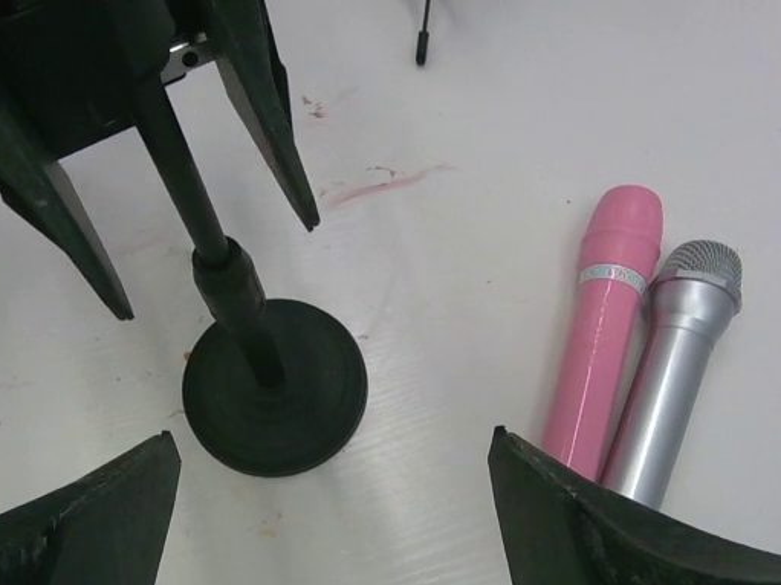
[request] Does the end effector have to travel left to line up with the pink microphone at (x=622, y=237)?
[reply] No
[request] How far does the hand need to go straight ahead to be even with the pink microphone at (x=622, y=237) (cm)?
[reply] 20.4cm
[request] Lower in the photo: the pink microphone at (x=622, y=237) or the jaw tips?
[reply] The jaw tips
